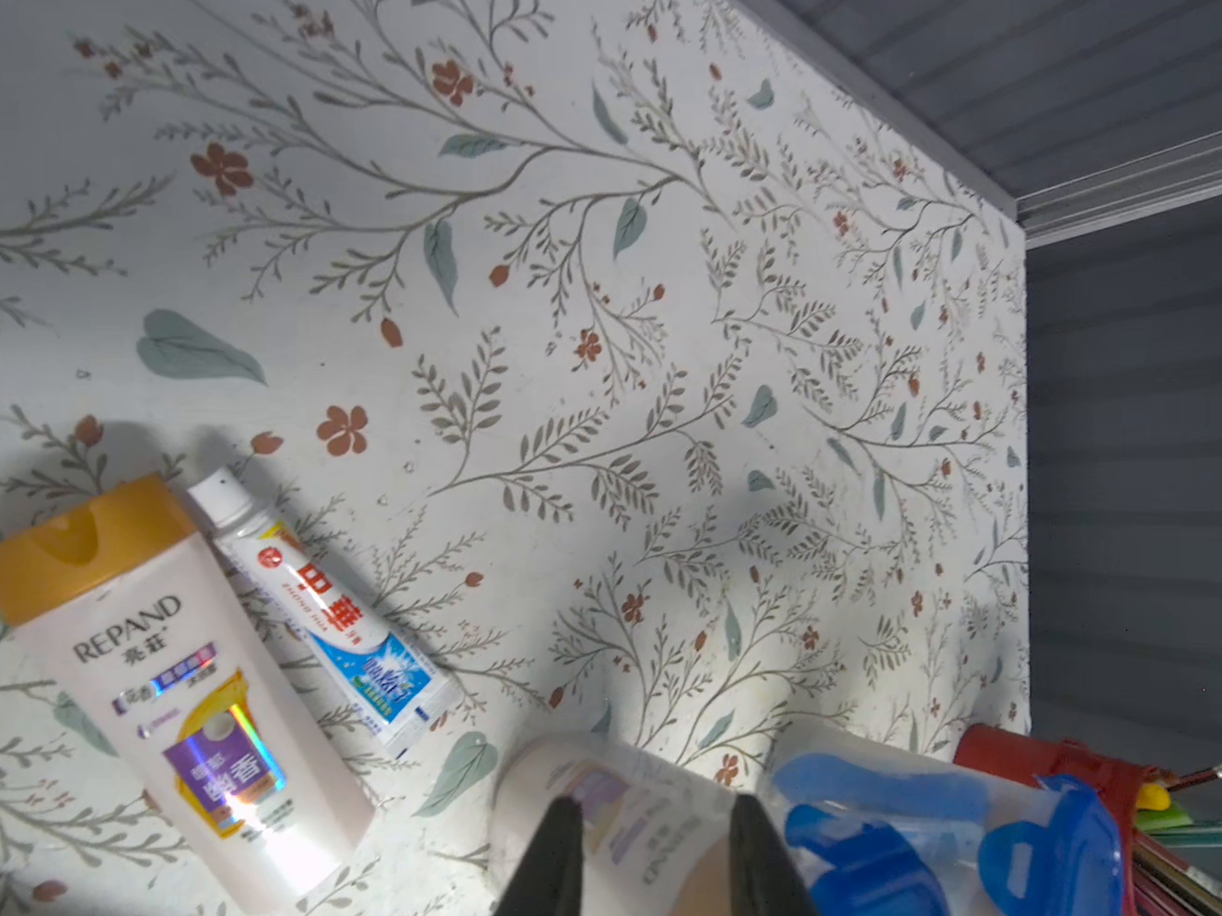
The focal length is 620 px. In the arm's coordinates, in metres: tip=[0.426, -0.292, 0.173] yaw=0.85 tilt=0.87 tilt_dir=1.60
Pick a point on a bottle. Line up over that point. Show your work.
Bottle: at (656, 841)
Where the gripper would land: (364, 669)
Offset right in the image ~ 0.059 m
Offset up in the image ~ -0.043 m
Image right, in the arm's axes = (cos(yaw), sin(yaw)) = (cos(0.85), sin(0.85)) = (0.660, 0.751)
Image up, in the arm's axes = (-sin(yaw), cos(yaw)) = (-0.751, 0.660)
Move = offset right * image right + offset up * image up = 0.059 * (0.660, 0.751) + (-0.043) * (-0.751, 0.660) = (0.071, 0.016) m
New position = tip + move = (0.426, -0.292) + (0.071, 0.016) = (0.497, -0.276) m
Length of the move = sqrt(0.071**2 + 0.016**2) = 0.073 m
Lined up before the move (within 0.02 m)? 0.073 >= 0.02, so no
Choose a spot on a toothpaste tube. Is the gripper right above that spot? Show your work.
Toothpaste tube: at (331, 620)
Where the gripper would land: (364, 669)
Offset right in the image ~ -0.011 m
Offset up in the image ~ 0.016 m
Image right, in the arm's axes = (cos(yaw), sin(yaw)) = (cos(0.85), sin(0.85)) = (0.660, 0.751)
Image up, in the arm's axes = (-sin(yaw), cos(yaw)) = (-0.751, 0.660)
Move = offset right * image right + offset up * image up = -0.011 * (0.660, 0.751) + 0.016 * (-0.751, 0.660) = (-0.019, 0.002) m
New position = tip + move = (0.426, -0.292) + (-0.019, 0.002) = (0.407, -0.290) m
Length of the move = sqrt((-0.019)**2 + 0.002**2) = 0.019 m
Lined up (within 0.02 m)? 0.019 < 0.02, so yes
